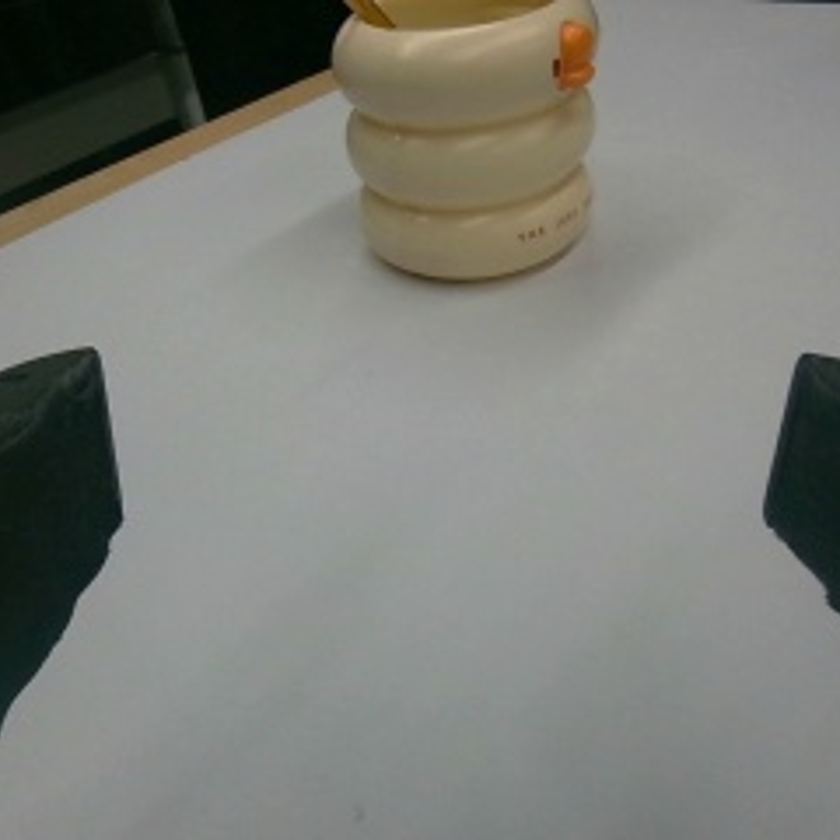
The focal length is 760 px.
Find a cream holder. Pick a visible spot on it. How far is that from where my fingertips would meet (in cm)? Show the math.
Where the fingertips would meet: pixel (456, 433), depth ≈ 11.2 cm
Cream holder: pixel (463, 82), depth ≈ 26.5 cm
Forward = object depth - fingertip depth = 26.5 - 11.2 = 15.3 cm
Right of the fingertips ≈ 1.6 cm
Down from the fingertips ≈ -12.0 cm
Distance = √(forward² + right² + down²) = √(15.3² + 1.6² + (-12.0)²) = 19.5 cm
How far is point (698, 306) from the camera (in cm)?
29.2
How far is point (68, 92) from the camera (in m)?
1.73
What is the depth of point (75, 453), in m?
0.08
